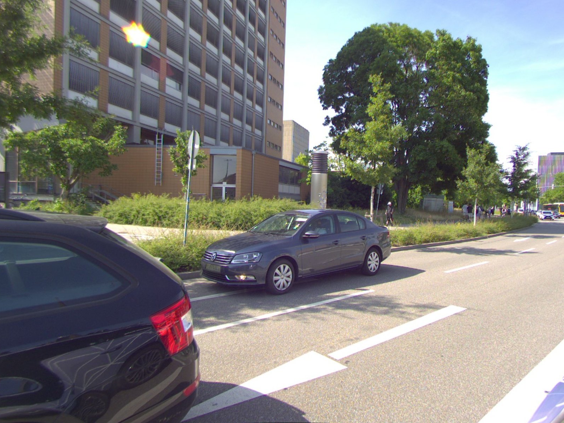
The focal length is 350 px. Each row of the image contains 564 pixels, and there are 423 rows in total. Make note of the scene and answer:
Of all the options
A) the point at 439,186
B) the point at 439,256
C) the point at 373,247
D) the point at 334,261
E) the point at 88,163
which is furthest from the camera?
the point at 439,186

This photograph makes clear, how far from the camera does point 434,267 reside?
29.2 feet

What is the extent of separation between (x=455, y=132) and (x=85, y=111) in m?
32.5

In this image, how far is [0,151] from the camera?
2675cm

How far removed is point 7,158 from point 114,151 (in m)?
10.6

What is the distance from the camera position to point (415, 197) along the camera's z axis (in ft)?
223

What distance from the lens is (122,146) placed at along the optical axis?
89.9 feet

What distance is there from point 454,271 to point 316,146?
1715 centimetres

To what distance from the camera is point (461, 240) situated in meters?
16.6

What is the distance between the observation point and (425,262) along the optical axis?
965cm

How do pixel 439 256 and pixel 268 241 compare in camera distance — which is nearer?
pixel 268 241

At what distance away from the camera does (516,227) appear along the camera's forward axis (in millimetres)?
25239

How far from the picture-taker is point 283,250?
238 inches

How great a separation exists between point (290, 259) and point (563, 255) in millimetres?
10944

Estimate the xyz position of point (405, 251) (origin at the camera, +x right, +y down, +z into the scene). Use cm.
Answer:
(429, 135, 1207)

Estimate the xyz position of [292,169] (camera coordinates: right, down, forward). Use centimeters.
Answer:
(103, -392, 3378)

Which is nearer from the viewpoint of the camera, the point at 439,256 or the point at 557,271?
the point at 557,271

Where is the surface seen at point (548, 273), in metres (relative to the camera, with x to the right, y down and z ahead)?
(6.31, 1.42, 8.16)

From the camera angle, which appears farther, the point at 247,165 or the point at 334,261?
the point at 247,165

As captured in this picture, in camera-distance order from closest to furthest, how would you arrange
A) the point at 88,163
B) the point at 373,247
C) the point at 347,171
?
the point at 373,247
the point at 347,171
the point at 88,163

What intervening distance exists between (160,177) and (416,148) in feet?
67.9

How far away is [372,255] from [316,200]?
12155 millimetres

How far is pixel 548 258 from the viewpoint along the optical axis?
10976 mm
